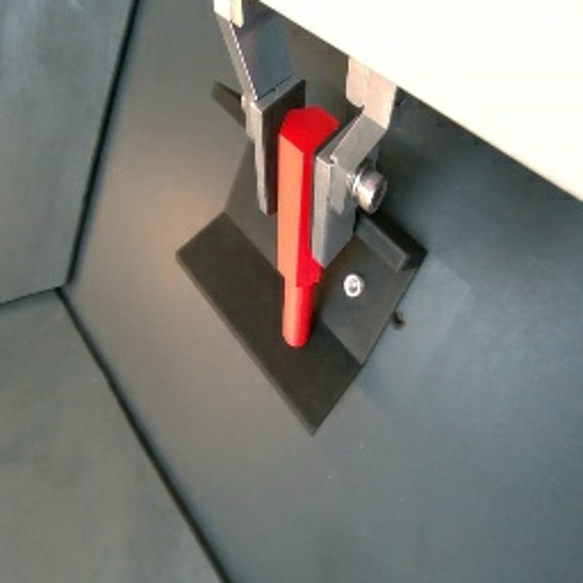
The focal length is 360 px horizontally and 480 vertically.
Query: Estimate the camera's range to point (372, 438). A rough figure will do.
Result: Somewhere near 204 mm.
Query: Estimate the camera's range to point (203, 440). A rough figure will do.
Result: Somewhere near 276 mm.
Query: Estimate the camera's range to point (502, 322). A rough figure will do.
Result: Somewhere near 167 mm.
